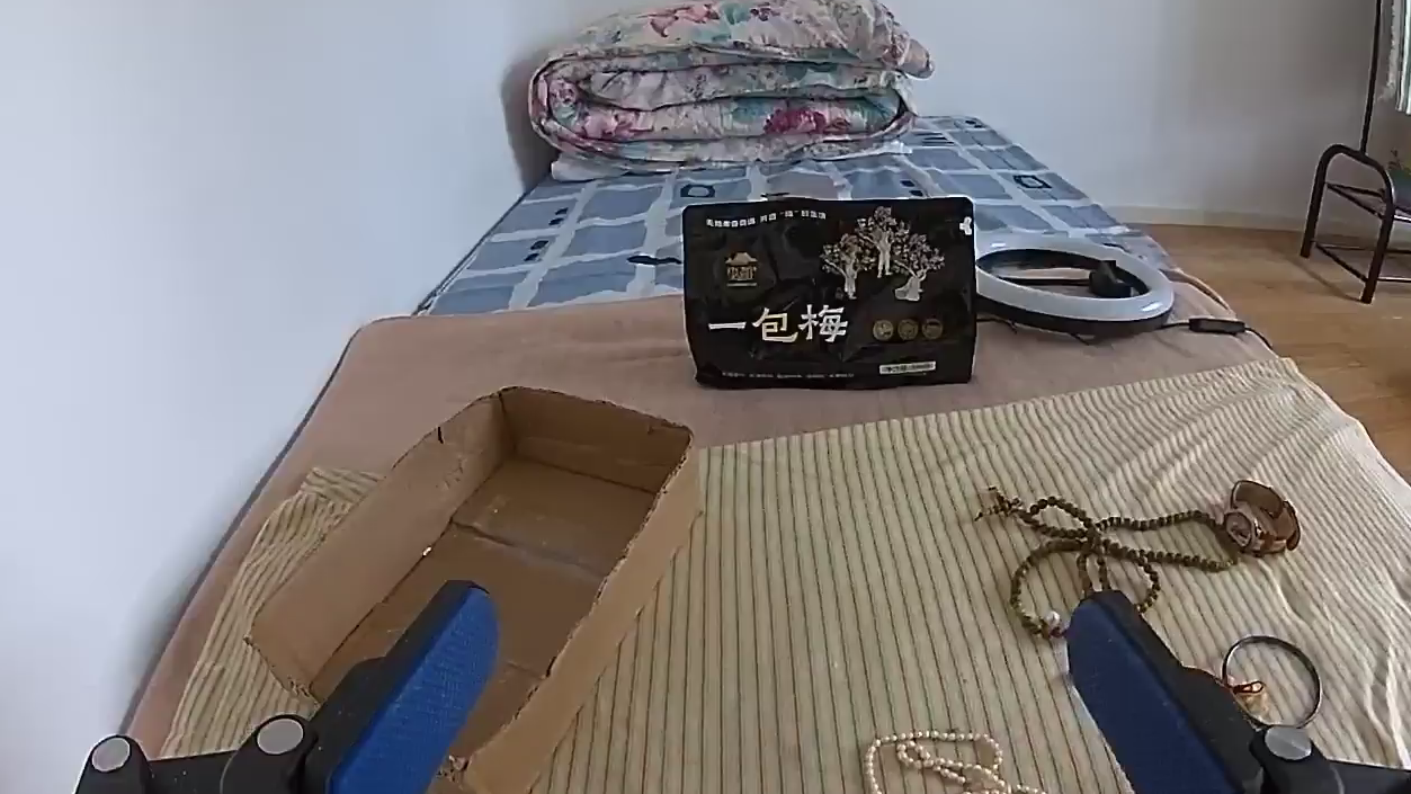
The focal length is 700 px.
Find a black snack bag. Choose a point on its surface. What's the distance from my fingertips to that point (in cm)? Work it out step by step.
Where the fingertips would meet: at (775, 575), depth: about 13.1 cm
Black snack bag: at (851, 295), depth: about 55.5 cm
Ahead = object depth - fingertip depth = 55.5 - 13.1 = 42.4 cm
Right of the fingertips: about 6.1 cm
Down from the fingertips: about -11.4 cm
Distance = sqrt(ahead^2 + right^2 + down^2) = sqrt(42.4^2 + 6.1^2 + (-11.4)^2) = 44.3 cm
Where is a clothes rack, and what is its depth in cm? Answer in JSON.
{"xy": [1351, 194], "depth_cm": 142.9}
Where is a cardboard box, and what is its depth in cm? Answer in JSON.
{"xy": [551, 499], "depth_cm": 45.4}
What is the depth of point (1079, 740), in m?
0.292
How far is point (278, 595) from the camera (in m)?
0.301
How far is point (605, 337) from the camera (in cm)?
66.8
